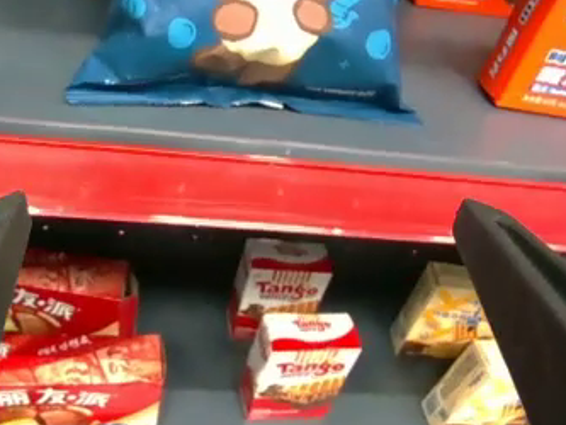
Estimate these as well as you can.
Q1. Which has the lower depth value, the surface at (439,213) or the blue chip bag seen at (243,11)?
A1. The blue chip bag seen at (243,11).

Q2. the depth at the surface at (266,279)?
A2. Approximately 0.660 meters.

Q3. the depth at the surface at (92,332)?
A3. Approximately 0.603 meters.

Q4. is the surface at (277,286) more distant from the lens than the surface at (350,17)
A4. Yes.

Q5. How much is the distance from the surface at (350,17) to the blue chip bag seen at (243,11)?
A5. Approximately 0.066 meters.

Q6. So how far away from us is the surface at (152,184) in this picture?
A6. Approximately 0.300 meters.

